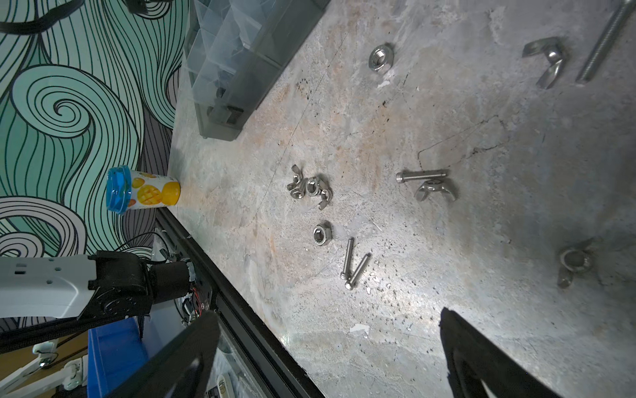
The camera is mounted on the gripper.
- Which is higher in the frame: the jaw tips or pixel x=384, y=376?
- the jaw tips
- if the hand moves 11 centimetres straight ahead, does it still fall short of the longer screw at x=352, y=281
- nope
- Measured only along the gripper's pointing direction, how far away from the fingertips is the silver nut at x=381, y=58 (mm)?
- 162 millimetres
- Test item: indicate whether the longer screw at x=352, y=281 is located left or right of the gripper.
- right
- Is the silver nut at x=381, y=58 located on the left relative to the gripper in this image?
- nope
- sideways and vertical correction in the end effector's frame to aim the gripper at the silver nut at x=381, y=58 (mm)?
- right: 49 millimetres, up: 101 millimetres
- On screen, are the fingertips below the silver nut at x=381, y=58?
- yep
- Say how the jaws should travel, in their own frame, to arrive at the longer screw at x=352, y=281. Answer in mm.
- right: 25 millimetres, down: 66 millimetres, forward: 87 millimetres
